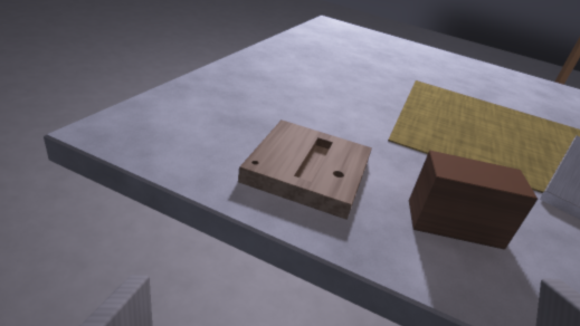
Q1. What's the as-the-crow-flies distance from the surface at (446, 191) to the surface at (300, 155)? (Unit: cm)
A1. 12.2

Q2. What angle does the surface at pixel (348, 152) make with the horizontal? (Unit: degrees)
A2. 0

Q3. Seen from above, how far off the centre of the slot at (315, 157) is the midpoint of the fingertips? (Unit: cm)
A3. 21.3

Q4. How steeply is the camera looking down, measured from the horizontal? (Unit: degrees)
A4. 34

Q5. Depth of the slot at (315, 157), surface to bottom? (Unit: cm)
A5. 0.9

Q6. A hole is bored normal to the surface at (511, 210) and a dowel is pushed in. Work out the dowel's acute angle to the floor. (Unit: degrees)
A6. 0

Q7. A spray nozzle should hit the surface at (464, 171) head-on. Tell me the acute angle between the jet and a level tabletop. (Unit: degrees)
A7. 90

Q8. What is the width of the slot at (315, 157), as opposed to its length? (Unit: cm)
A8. 1.5

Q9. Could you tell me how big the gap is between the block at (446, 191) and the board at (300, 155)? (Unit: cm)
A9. 4.3

